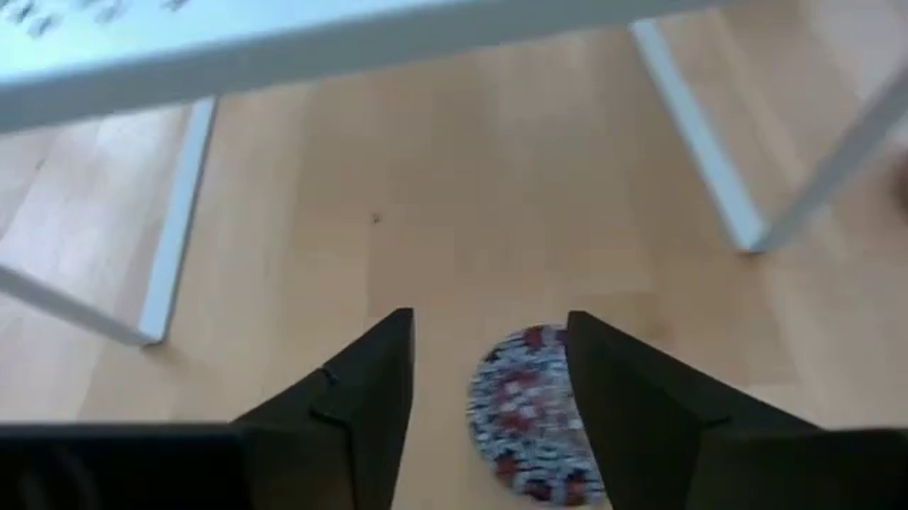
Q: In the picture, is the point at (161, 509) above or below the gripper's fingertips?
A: below
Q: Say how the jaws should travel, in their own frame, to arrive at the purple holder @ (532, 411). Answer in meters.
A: right by 0.017 m / down by 0.050 m / forward by 0.033 m
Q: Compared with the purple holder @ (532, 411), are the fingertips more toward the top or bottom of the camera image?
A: top
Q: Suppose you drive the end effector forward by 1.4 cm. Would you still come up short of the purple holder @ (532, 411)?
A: yes
